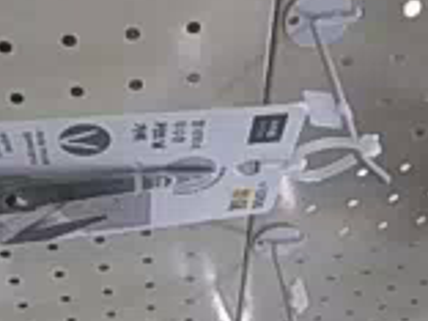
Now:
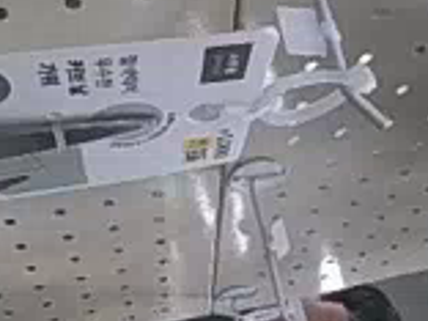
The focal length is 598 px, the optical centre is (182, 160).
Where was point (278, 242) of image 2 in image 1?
[298, 300]
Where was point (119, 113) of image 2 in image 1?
[185, 165]
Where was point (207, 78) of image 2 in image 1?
[253, 139]
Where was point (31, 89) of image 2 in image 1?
[125, 143]
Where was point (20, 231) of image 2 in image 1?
[67, 284]
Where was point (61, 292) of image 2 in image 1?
out of view
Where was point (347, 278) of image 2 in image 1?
out of view
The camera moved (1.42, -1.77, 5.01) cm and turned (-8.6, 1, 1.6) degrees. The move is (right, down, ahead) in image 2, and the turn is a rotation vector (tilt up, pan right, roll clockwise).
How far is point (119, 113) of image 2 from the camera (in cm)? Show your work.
Match in image 1: (185, 165)
Lens distortion: small
With the camera's turn undone = (185, 165) rotated by (8.6, -1, -1.6) degrees = (173, 75)
Disparity in x = 173 − 119 = 54 px
Pixels from centre = 173 − 182 = -9 px
Depth = (focal length × move right − pixels from centre × move ahead) ÷ disparity = (598 × 1.42 − (-9) × 5.01) ÷ 54 = (849.16 − (-45.09)) ÷ 54 = 894.25 ÷ 54 = 16.6 cm
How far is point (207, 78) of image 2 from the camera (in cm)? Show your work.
Match in image 1: (253, 139)
Lens distortion: small
With the camera's turn undone = (253, 139) rotated by (8.6, -1, -1.6) degrees = (242, 46)
Disparity in x = 242 − 207 = 35 px
Pixels from centre = 242 − 182 = 60 px
Depth = (focal length × move right − pixels from centre × move ahead) ÷ disparity = (598 × 1.42 − 60 × 5.01) ÷ 35 = (849.16 − 300.6) ÷ 35 = 548.56 ÷ 35 = 15.7 cm
